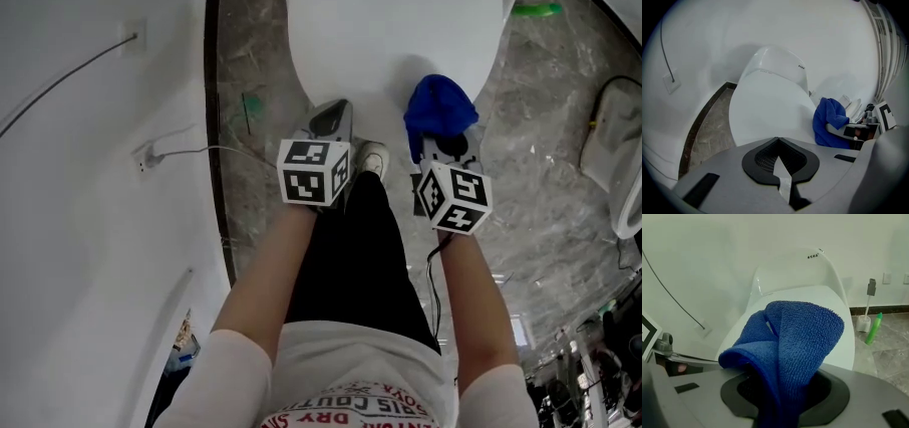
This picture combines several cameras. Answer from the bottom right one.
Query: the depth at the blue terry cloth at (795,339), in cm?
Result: 7.8
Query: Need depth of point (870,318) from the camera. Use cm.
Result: 56.5
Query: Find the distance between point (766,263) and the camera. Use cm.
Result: 40.3
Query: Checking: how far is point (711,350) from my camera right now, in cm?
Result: 59.0
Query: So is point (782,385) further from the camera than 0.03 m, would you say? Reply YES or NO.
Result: YES
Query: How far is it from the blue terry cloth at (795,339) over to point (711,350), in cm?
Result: 73.3
